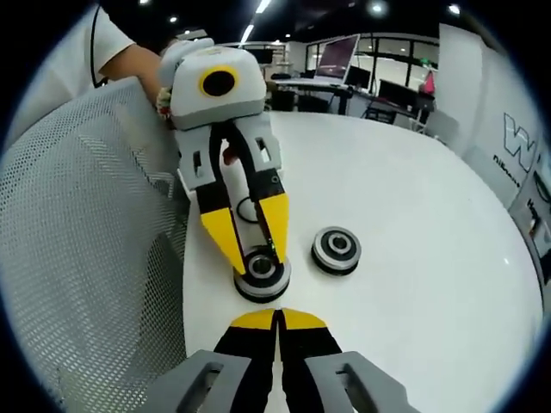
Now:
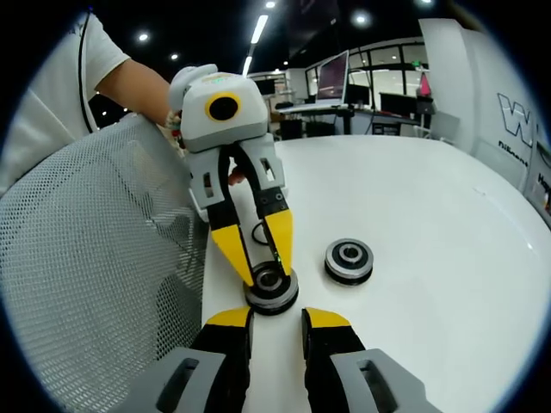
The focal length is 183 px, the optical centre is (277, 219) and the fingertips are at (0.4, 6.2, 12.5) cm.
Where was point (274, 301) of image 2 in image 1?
[266, 290]
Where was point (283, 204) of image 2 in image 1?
[279, 187]
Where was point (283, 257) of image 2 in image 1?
[277, 244]
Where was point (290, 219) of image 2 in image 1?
[286, 205]
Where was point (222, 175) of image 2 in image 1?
[213, 154]
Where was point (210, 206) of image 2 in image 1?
[199, 187]
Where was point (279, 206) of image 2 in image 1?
[274, 190]
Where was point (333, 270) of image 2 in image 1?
[320, 258]
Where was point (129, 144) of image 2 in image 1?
[119, 105]
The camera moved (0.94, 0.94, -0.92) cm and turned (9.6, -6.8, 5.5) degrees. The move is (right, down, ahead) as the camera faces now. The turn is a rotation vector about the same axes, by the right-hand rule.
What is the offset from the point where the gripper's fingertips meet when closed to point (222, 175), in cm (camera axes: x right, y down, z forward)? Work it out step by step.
Match in image 1: (213, 154)
Lens distortion: too large to triangulate
Depth ~ 15.0 cm
Right of the camera ~ -4.8 cm
Down from the camera ~ -3.9 cm
From the fingertips = (right, down, depth) - fingertips = (-4.8, -3.9, 15.0) - (0.4, 6.2, 12.5) = (-5.2, -10.1, 2.5) cm
Is that point where the fingertips would close? no
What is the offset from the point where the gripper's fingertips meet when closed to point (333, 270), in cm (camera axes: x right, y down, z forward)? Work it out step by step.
Match in image 1: (320, 258)
Lens distortion: small
With the camera's turn undone = (320, 258) rotated by (-9.6, 6.8, -5.5) degrees = (352, 288)
Parallax in x = 352 - 333 = 19 px
Pixels from centre = 352 - 277 = 75 px
Depth = (focal length * move right - pixels from centre * move ahead) / parallax = (183 * 0.94 - 75 * (-0.92)) / 19 = (172.02 - (-69)) / 19 = 241.02 / 19 = 12.7 cm
Right of the camera ~ 4.1 cm
Down from the camera ~ 3.8 cm
From the fingertips = (right, down, depth) - fingertips = (4.1, 3.8, 12.7) - (0.4, 6.2, 12.5) = (3.7, -2.4, 0.2) cm
Is that point where the fingertips would close? no
